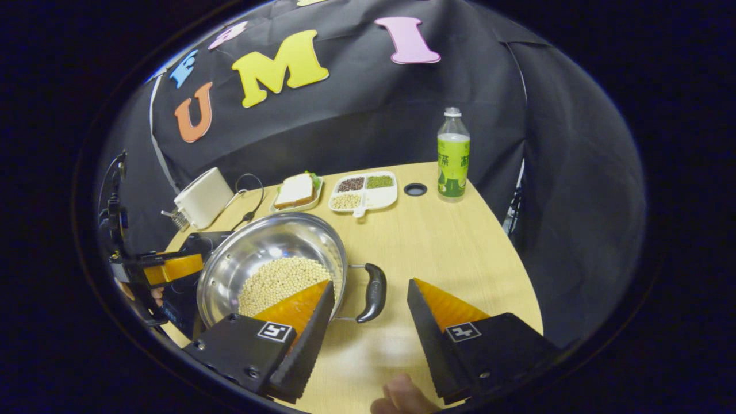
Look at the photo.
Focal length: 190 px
- Is the spot at pixel (348,272) more distant from the camera than 60 centimetres? True or false?
- false
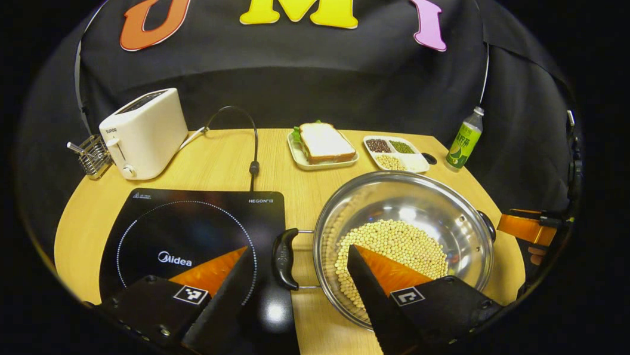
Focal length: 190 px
- Is the spot at pixel (240,268) more distant from the camera than 7 centimetres? True or false?
- true
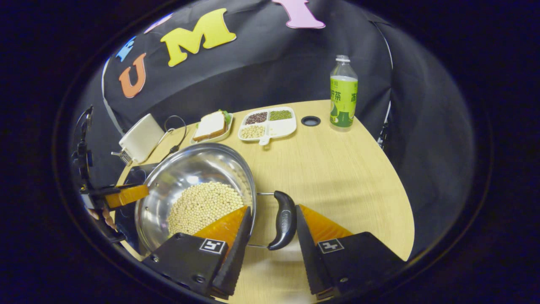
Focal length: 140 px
- Is the spot at pixel (195,218) more distant from the camera than 31 centimetres? True or false?
- false
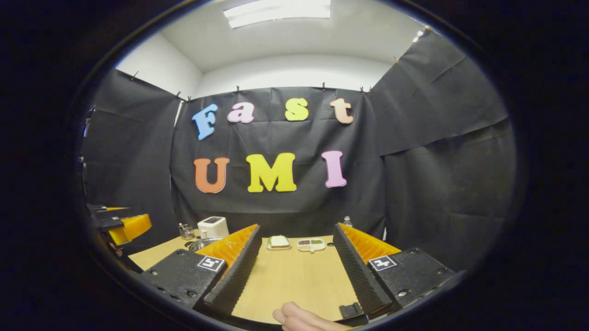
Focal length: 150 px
- Is the spot at pixel (303,190) more distant from the camera than 200 centimetres? True or false?
- false
